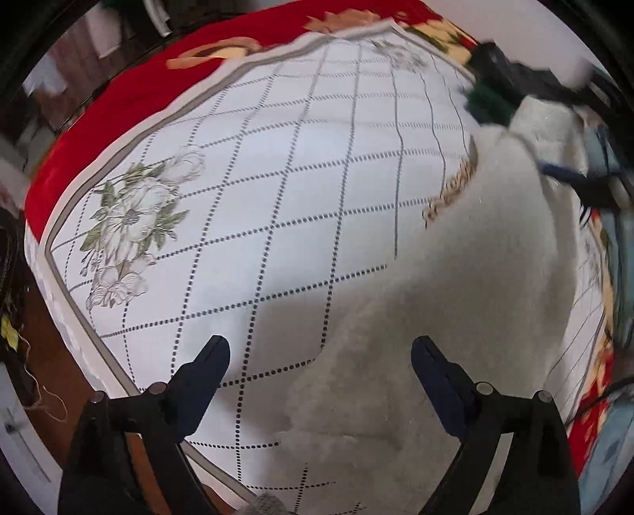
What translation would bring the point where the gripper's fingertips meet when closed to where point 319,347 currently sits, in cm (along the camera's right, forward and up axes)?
(0.1, 5.3, -2.8)

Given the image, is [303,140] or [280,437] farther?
[303,140]

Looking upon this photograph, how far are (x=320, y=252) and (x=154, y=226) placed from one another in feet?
0.531

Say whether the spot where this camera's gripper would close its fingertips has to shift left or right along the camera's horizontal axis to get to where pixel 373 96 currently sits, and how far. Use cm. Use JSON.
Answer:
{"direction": "right", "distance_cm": 7.0}

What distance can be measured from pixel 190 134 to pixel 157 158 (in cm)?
4.7

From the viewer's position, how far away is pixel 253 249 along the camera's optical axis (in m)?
0.194

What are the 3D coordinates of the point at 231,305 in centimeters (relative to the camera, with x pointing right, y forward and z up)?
(-7.1, 18.4, -3.0)

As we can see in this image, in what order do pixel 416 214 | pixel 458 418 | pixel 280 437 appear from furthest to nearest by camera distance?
pixel 416 214
pixel 280 437
pixel 458 418

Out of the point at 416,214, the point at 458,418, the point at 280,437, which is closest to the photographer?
the point at 458,418

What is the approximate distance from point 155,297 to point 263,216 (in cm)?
12.2

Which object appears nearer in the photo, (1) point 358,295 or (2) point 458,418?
(2) point 458,418

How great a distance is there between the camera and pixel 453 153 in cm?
25.1

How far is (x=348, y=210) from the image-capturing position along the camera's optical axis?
0.691 feet

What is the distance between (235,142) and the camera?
212mm

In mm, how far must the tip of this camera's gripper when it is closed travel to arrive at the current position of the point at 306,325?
59

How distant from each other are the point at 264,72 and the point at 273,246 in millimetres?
254

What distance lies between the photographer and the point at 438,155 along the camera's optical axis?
0.800 ft

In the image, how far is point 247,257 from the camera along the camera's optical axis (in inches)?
7.56

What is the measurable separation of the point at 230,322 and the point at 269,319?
0.032 m

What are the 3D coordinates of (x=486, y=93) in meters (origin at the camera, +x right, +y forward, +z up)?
(0.280, 0.251, 0.293)

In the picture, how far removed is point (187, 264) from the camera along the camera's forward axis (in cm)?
18.7

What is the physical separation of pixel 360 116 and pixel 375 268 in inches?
7.17

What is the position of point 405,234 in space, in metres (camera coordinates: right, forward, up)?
(0.079, 0.211, 0.031)

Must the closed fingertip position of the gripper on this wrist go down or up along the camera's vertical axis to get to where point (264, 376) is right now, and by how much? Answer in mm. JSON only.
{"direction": "down", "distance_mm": 50}

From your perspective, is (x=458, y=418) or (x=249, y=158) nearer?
(x=458, y=418)

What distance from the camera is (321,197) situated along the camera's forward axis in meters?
0.210

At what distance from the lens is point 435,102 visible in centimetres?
27.1
